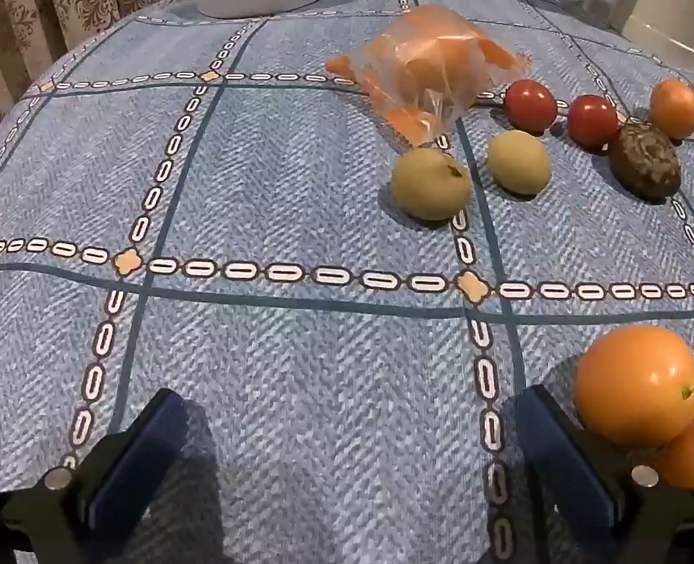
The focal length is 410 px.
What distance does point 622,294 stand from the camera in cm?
13.1

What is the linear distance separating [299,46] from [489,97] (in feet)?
0.419

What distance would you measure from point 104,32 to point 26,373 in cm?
29.8

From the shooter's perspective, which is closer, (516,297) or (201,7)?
(516,297)

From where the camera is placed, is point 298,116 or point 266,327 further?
point 298,116

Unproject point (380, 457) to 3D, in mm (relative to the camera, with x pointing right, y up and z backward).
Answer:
(9, -48, -103)

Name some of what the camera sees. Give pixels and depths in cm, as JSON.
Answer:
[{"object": "orange", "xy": [427, 69], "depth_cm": 16.3}]

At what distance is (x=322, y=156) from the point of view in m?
0.170

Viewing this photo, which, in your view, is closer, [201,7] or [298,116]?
[298,116]

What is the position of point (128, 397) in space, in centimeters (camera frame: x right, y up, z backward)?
(-6.9, -3.7, -11.1)

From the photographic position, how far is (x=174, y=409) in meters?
0.100

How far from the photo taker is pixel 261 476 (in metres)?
0.100

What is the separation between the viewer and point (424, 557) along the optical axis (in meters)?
0.085

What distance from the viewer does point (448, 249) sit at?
0.143 metres

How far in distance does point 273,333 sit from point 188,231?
57 mm

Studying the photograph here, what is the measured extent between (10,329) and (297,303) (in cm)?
11.7

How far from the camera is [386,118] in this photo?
0.574 feet

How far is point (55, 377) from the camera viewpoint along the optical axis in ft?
0.361
